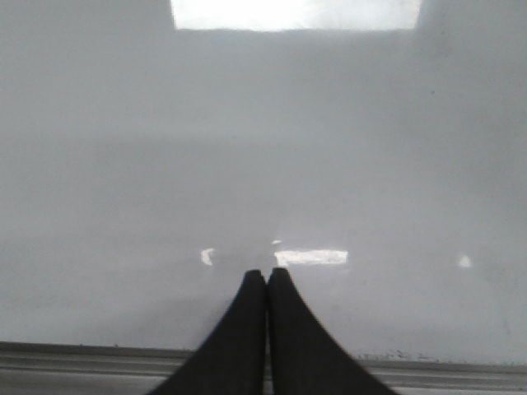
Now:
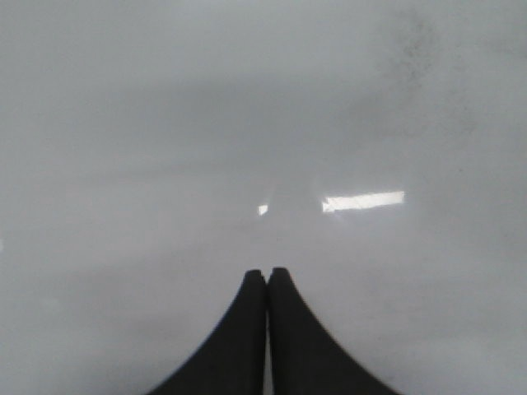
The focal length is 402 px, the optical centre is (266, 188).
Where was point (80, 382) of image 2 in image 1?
out of view
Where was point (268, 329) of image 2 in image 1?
on the gripper
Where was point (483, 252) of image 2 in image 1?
[446, 182]
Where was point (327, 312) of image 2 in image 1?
[275, 227]
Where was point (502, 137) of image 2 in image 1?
[476, 68]
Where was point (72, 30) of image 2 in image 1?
out of view
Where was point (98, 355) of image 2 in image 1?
out of view
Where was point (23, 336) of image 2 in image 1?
out of view
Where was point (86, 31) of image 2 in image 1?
out of view
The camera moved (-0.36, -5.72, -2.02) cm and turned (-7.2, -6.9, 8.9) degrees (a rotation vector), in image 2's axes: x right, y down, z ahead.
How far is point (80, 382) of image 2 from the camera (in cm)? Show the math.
Match in image 1: out of view, so can't triangulate
Depth by eye ≈ 17.7 cm
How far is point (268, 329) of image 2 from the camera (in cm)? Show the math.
Match in image 1: it moves with the camera, so can't triangulate
Depth by eye ≈ 8.7 cm
